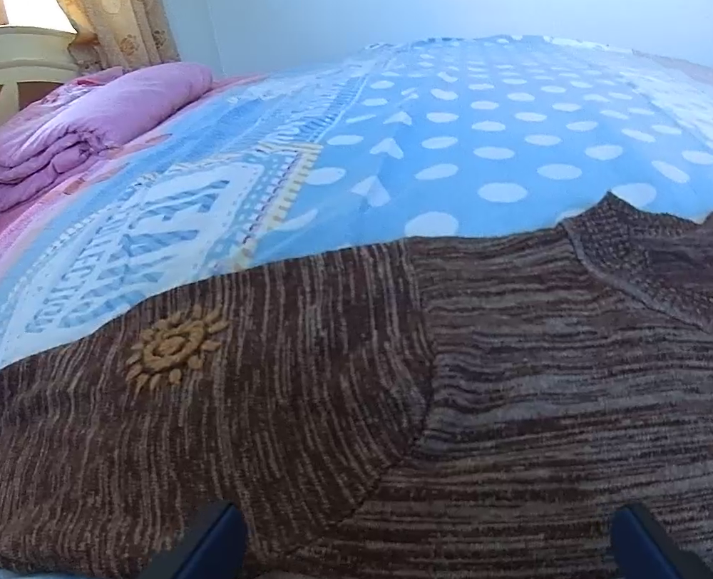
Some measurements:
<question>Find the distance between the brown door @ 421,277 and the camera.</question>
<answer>I can't see the brown door here.</answer>
<question>Pick the nearer of the bed @ 474,131 and point 594,529.</question>
<answer>Point 594,529, it seems.</answer>
<question>What's the camera depth reading for point 624,541?</question>
<answer>Somewhere near 7.4 centimetres.</answer>
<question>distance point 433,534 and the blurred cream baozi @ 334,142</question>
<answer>I can't see the blurred cream baozi here.</answer>
<question>Is there a small brown knitted sweater in view?</question>
<answer>yes</answer>
<question>Determine whether point 351,284 is positioned farther from the camera than point 254,120.</question>
<answer>no</answer>
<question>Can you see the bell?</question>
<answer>no</answer>
